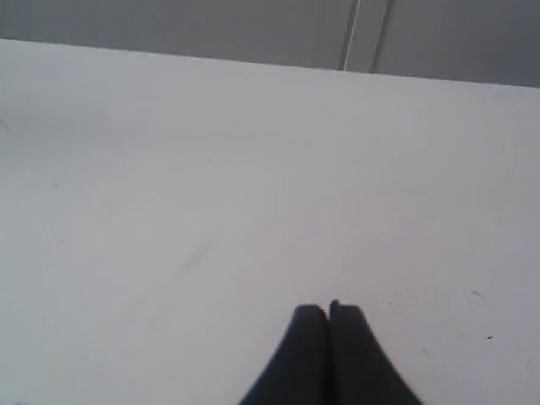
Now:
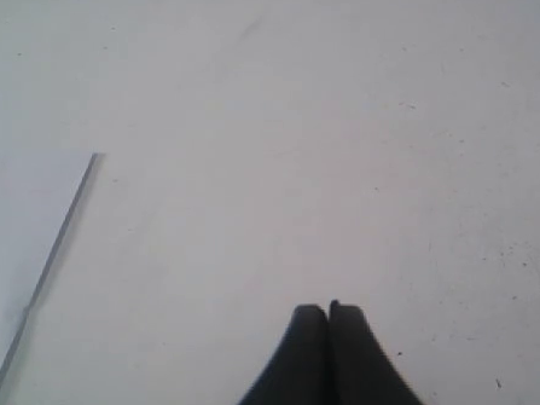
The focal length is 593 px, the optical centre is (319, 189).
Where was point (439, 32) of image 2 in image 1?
[368, 282]
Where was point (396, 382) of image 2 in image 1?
on the gripper
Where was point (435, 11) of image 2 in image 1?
[367, 256]
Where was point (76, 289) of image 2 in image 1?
out of view
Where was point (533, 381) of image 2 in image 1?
out of view
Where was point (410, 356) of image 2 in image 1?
out of view
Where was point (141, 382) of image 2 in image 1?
out of view
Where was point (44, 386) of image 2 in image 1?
out of view
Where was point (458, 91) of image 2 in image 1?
hidden
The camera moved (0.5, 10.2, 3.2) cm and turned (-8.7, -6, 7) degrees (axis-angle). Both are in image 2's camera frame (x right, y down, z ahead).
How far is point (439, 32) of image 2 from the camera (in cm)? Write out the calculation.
In image 1: (368, 282)
Lens distortion: small
Corrected for the turn = (368, 282) rotated by (8.7, 6, -7) degrees = (436, 182)
Parallax in y = 182 - 32 = 150 px
Pixels from centre = 182 - 189 = -7 px
Depth = (focal length * move down - pixels from centre * move ahead) / parallax = (593 * 10.2 - (-7) * 3.2) / 150 = (6048.6 - (-22.4)) / 150 = 6071 / 150 = 40.5 cm
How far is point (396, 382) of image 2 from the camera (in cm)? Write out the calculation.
In image 1: it moves with the camera, so can't triangulate
Depth: about 8.7 cm
